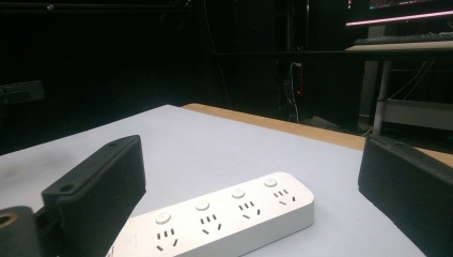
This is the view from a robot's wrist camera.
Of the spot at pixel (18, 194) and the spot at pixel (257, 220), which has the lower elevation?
The spot at pixel (18, 194)

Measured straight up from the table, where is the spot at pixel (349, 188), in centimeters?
Approximately 0.0 cm

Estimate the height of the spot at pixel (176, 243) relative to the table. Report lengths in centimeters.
Approximately 2.9 cm

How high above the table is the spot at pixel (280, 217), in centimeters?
Approximately 2.9 cm

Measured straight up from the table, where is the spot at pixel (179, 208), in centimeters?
Approximately 3.1 cm

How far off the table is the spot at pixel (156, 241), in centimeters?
Approximately 3.0 cm

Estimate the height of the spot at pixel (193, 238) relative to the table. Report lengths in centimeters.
Approximately 3.1 cm

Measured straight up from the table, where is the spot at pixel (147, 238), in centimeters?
Approximately 3.0 cm

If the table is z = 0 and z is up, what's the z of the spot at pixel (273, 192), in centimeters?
Approximately 3.2 cm

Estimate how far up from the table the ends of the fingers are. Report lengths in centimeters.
Approximately 15.2 cm

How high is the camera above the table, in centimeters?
Approximately 19.9 cm

